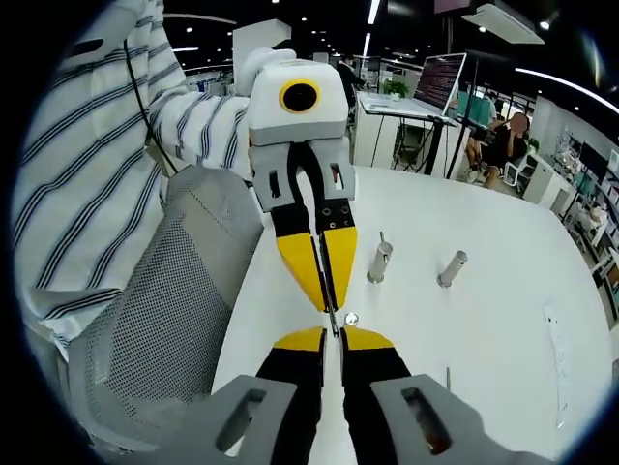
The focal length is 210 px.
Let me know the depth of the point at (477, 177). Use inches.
Roughly 68.1 inches.
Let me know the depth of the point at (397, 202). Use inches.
Roughly 16.8 inches.
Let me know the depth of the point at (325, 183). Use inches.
Roughly 5.4 inches.
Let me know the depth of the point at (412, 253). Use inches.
Roughly 12.7 inches.
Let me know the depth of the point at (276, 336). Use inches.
Roughly 8.8 inches.
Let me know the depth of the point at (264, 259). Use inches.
Roughly 12.3 inches.
